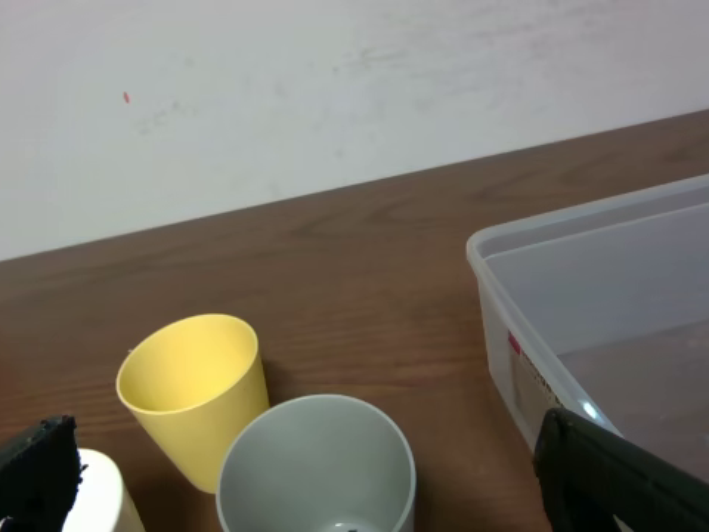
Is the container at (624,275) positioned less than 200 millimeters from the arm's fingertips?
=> nope
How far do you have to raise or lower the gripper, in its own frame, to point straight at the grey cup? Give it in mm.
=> Should be 124 millimeters down.
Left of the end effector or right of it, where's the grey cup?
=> Should be right.
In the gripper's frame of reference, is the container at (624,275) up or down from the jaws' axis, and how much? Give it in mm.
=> It's 57 millimeters down.
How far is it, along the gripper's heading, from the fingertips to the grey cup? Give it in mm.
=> Around 100 millimeters to go.
